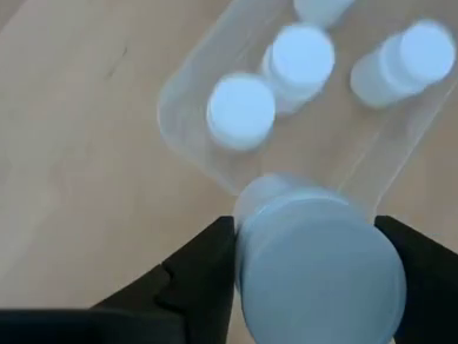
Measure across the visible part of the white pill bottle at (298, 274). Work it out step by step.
Actual size ~ 3.7 cm
Edges: (237, 276), (404, 272)
Apparent size = sqrt((404 - 237)**2 + (276 - 272)**2) = 167 px
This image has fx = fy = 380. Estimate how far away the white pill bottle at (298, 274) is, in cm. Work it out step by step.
Depth = focal length * actual size / apparent size = 380 * 3.7 / 167 = 8.4 cm
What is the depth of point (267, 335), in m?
0.086
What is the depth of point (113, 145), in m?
0.269
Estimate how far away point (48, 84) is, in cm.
26.5
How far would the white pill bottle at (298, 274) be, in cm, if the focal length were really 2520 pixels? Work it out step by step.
Depth = focal length * actual size / apparent size = 2520 * 3.7 / 167 = 55.8 cm
